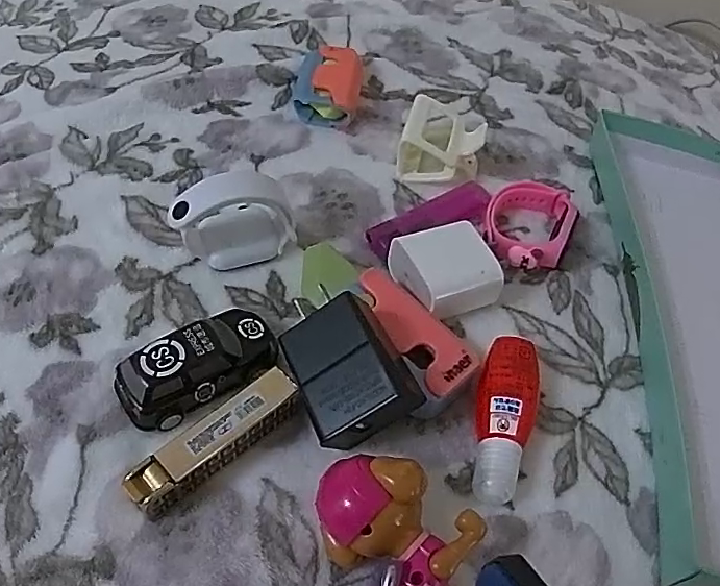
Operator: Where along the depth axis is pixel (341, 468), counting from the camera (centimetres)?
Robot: Approx. 22.8 centimetres
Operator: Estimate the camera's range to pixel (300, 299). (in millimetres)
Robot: Approx. 313 millimetres
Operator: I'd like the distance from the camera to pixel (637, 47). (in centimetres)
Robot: Approx. 53.6 centimetres
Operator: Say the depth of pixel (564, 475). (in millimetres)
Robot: Approx. 270 millimetres
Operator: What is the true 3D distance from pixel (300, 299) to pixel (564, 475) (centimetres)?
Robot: Approx. 15.1 centimetres
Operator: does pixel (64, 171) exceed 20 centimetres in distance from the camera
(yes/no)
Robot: Yes
